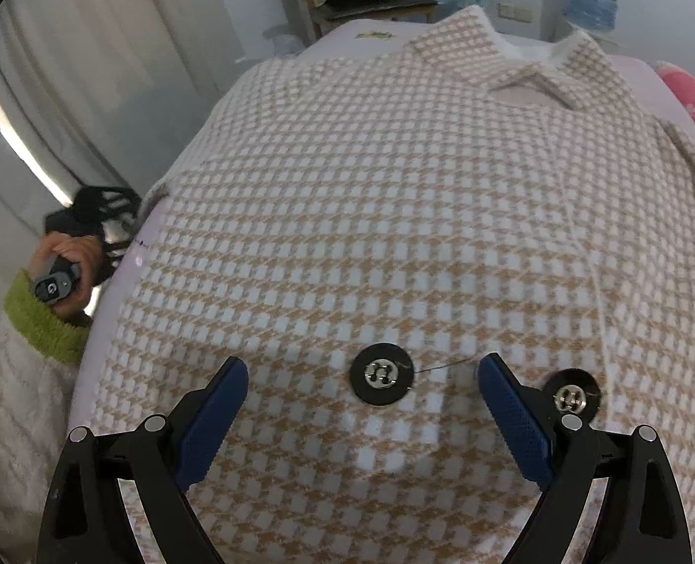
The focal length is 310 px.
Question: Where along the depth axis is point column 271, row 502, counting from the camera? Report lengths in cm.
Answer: Close to 10.0 cm.

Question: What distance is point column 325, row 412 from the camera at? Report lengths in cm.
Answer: 11.3 cm.

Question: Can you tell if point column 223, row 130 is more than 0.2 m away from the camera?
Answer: Yes.

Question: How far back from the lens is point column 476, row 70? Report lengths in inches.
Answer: The depth is 8.5 in.

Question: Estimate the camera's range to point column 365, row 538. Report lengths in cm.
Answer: Estimated at 8.5 cm.

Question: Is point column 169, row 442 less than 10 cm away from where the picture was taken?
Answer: Yes.

